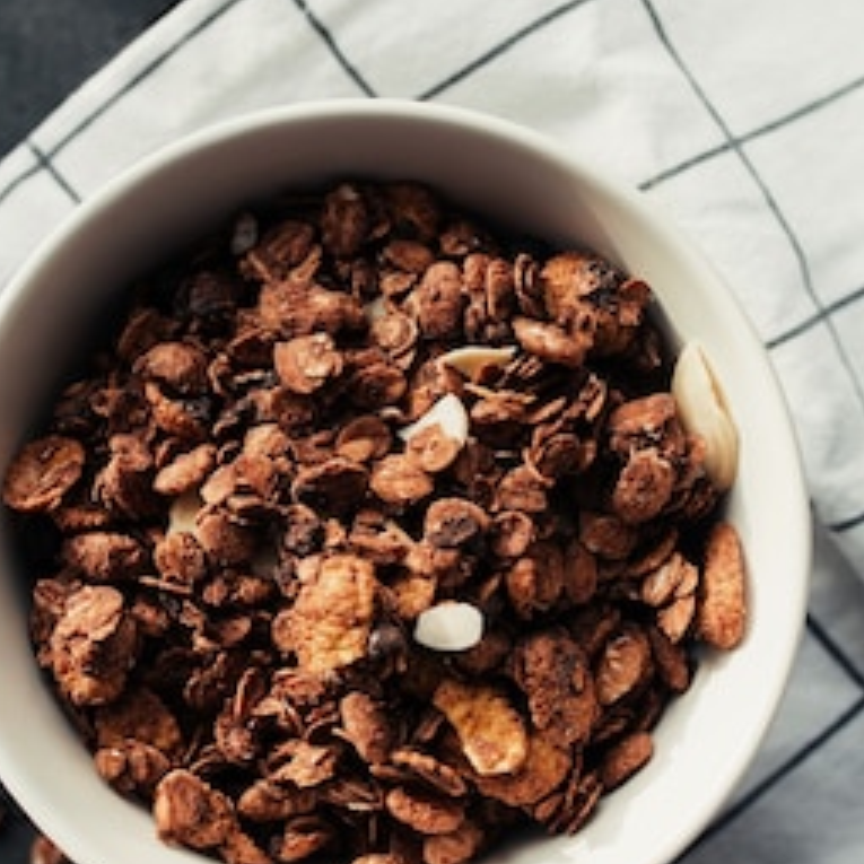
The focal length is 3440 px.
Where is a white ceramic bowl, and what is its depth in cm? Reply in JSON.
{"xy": [59, 347], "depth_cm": 46.6}
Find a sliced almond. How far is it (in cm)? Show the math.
Pixel: (706, 411)
Opposite edges: (686, 347), (730, 486)
Size in pixels = sqrt((730 - 686)^2 + (486 - 347)^2) = 146 px
Physical size ≈ 1.9 cm
Distance = focal length * physical size / size in pixels = 3440 * 1.9 / 146 = 44.8 cm
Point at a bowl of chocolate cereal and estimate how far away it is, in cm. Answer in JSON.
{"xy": [367, 537], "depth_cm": 44.3}
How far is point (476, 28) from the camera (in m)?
0.51
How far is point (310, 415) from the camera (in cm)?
44.9
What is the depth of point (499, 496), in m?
0.44
